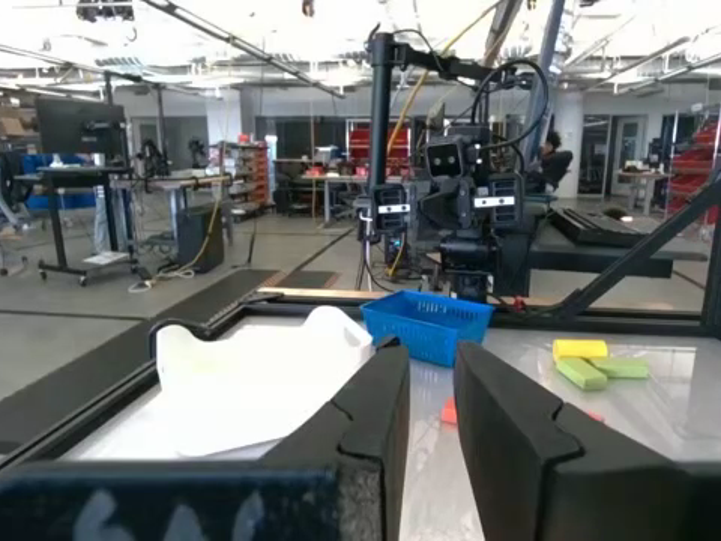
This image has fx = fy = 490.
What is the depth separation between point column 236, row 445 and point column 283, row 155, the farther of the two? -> 4.49 m
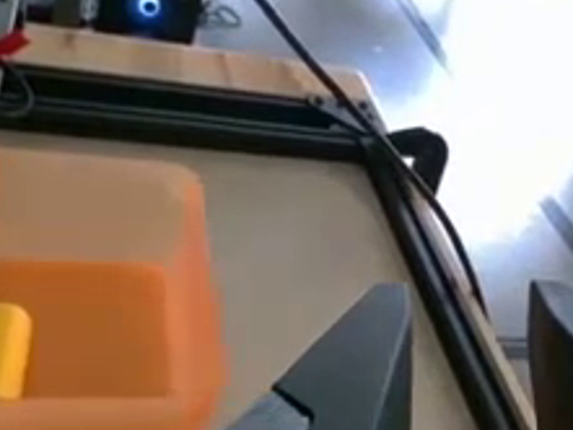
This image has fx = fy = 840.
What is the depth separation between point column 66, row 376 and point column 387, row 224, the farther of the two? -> 0.17 m
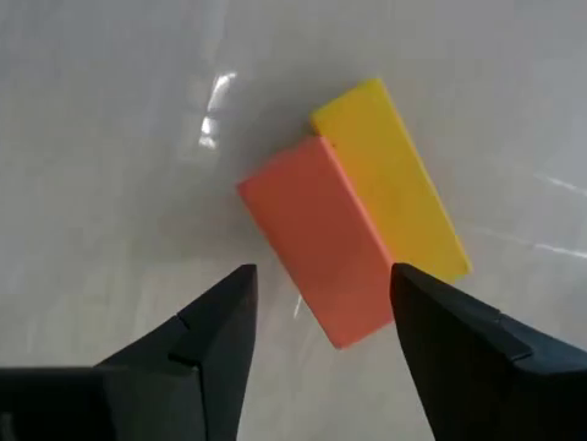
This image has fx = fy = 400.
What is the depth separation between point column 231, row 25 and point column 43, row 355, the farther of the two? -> 0.02 m
